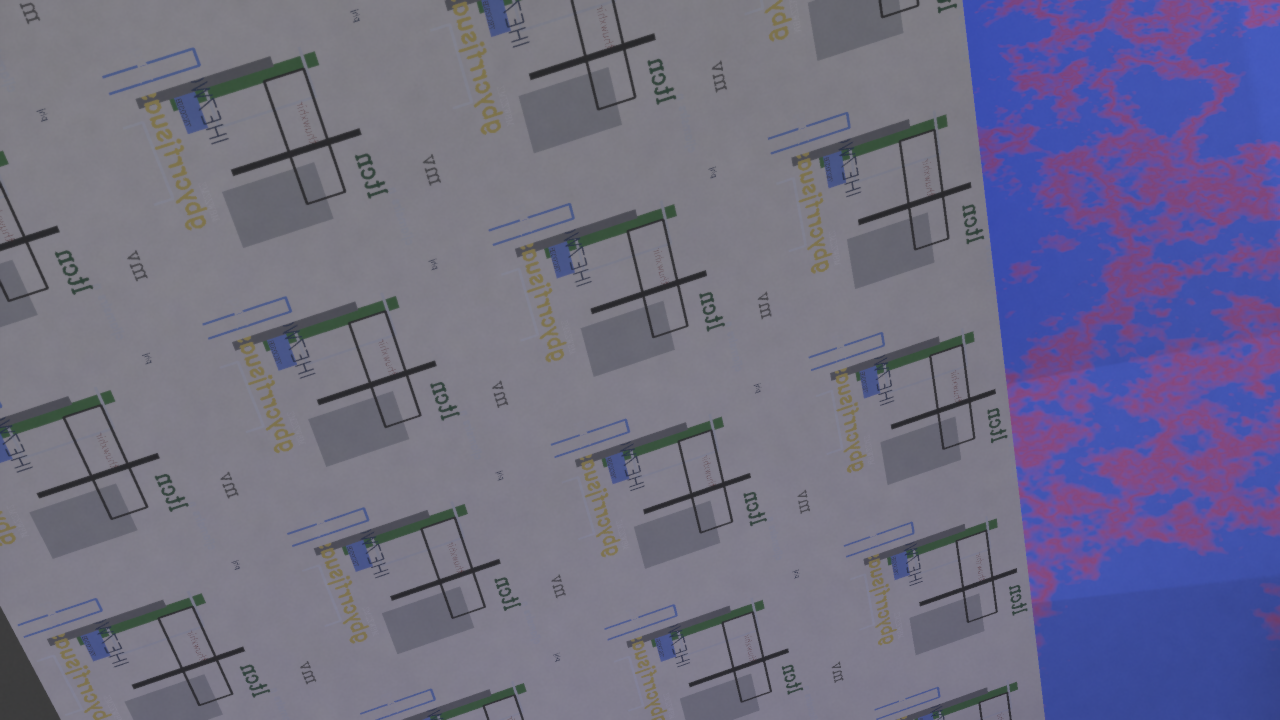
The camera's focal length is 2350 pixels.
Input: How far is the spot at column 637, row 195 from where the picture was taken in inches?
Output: 16.7 in
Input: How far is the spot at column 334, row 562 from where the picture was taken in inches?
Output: 18.0 in
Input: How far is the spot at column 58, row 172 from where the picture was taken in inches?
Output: 15.3 in
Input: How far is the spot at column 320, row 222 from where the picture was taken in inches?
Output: 16.1 in
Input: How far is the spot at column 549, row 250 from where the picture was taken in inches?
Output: 16.8 in
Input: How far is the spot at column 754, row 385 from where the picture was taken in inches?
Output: 18.1 in
